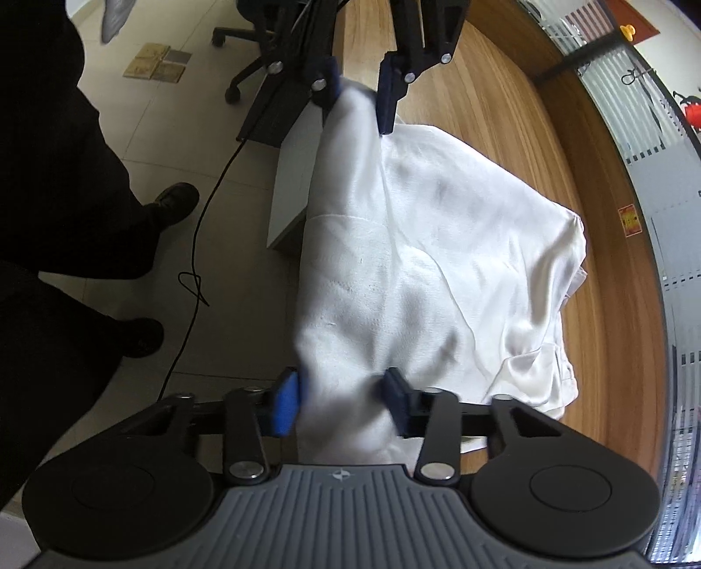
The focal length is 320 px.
Guess how far pixel (408, 160) is from the lens.

~8.7 in

Guess how far pixel (420, 180) is from the lens.

~8.9 in

Guess how far pixel (356, 452) is from the lens.

~5.4 in

Guess how far pixel (568, 533) is from the lens.

~1.3 in

Guess how far pixel (600, 374) is from the lens.

~15.0 in

